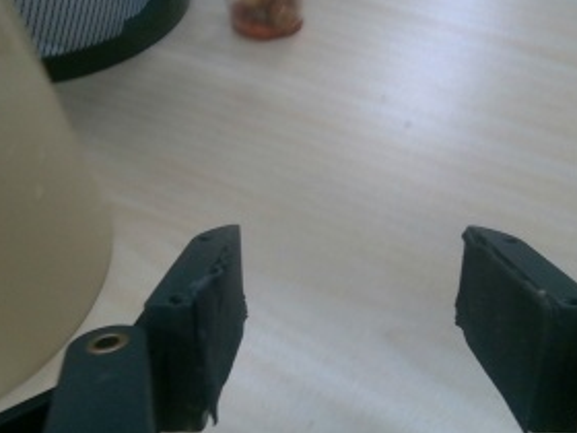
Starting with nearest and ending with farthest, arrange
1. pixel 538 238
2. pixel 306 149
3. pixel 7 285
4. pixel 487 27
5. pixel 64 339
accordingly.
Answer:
1. pixel 7 285
2. pixel 64 339
3. pixel 538 238
4. pixel 306 149
5. pixel 487 27

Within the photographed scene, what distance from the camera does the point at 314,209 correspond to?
21.2 cm

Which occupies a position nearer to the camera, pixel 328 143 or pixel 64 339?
pixel 64 339

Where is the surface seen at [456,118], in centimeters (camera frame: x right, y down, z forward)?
(9.4, -5.5, 24.7)

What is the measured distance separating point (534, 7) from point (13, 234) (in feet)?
1.151

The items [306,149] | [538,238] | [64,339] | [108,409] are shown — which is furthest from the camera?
[306,149]

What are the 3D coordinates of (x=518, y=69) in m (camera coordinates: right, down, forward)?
(0.143, -0.092, 0.273)

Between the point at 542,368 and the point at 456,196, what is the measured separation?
0.156m

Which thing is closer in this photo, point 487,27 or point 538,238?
point 538,238

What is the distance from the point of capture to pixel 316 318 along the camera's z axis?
0.180m

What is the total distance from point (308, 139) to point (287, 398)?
0.436 ft

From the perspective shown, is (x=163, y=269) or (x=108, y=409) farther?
(x=163, y=269)

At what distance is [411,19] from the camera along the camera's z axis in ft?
1.003

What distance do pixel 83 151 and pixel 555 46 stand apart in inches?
11.67

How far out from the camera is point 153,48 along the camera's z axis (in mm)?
288

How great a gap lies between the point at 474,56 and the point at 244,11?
0.149 metres

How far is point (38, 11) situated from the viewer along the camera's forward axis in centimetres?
23.9

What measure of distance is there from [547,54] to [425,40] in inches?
3.09

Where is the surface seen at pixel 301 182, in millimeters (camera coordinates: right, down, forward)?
(7, -17, 221)

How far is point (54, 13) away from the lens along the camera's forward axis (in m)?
0.244

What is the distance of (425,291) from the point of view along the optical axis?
0.185m

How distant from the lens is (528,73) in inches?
10.66

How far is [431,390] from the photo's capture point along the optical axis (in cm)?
16.2
